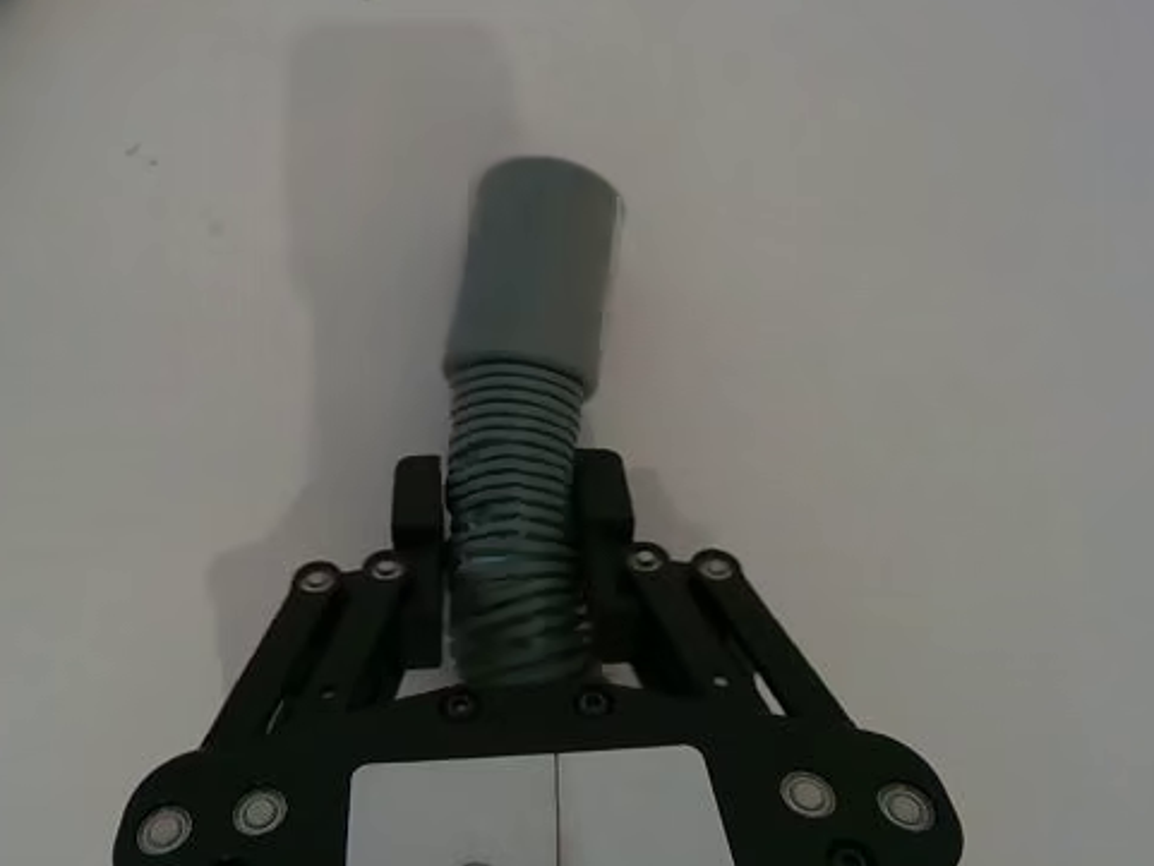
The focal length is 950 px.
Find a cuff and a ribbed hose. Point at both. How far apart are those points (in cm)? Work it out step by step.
Cuff: pixel (538, 272), depth ≈ 16.3 cm
Ribbed hose: pixel (509, 442), depth ≈ 15.8 cm
Gap across the image ≈ 3.0 cm
Depth gap = 16.3 - 15.8 = 0.5 cm
Total distance = sqrt(gap across the image^2 + depth gap^2) = sqrt(3.0^2 + 0.5^2) = 3.0 cm
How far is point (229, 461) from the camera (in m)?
0.155
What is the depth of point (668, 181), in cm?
16.9
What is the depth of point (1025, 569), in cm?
15.4
